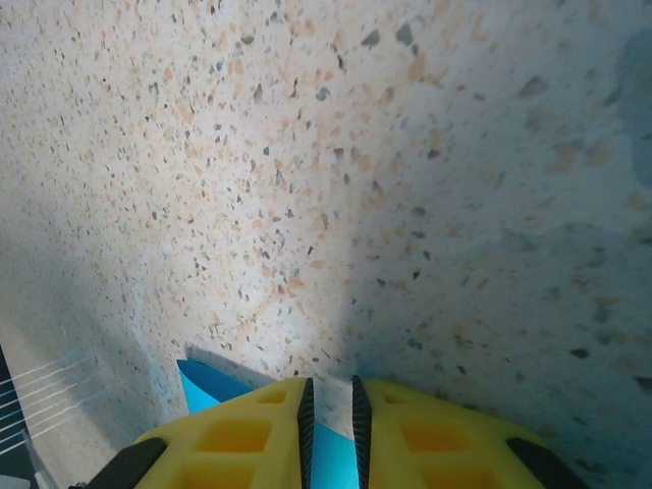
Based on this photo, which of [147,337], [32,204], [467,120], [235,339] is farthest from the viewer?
[32,204]

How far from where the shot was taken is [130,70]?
127 mm

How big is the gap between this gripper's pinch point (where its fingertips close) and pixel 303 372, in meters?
0.017

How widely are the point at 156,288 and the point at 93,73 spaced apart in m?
0.083

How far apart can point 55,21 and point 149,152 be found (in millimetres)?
77

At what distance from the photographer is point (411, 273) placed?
0.254 feet

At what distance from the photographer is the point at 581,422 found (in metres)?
0.063

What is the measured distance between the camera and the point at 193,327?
0.144 meters

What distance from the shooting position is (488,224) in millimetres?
65

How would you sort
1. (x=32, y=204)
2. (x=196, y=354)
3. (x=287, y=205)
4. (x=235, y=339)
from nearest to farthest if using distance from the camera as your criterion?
(x=287, y=205)
(x=235, y=339)
(x=196, y=354)
(x=32, y=204)

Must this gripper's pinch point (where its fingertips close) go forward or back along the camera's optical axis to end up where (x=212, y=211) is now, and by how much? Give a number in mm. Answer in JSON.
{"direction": "forward", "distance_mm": 24}

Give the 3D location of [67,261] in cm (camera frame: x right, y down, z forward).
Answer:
(-14.9, 0.7, 22.6)

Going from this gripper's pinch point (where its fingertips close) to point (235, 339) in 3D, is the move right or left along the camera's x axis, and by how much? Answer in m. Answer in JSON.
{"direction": "left", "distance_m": 0.031}

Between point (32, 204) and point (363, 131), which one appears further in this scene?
point (32, 204)

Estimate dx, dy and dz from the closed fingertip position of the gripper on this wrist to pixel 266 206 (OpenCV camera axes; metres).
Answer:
(-0.017, -0.045, 0.007)

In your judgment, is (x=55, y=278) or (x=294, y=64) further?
(x=55, y=278)

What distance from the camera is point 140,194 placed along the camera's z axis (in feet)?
0.474

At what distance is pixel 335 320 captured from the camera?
0.095m

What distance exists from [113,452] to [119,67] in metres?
0.261

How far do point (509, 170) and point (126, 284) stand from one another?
0.546 feet

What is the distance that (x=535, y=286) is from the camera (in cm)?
6.3

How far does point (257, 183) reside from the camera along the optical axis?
3.95 inches

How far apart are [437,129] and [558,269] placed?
2.9 centimetres

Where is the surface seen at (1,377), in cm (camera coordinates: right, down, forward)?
(-47.6, 18.8, 57.7)

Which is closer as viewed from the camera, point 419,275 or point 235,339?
point 419,275

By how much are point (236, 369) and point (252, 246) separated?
4.7 centimetres

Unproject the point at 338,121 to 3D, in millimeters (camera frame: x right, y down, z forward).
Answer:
(2, -25, 79)
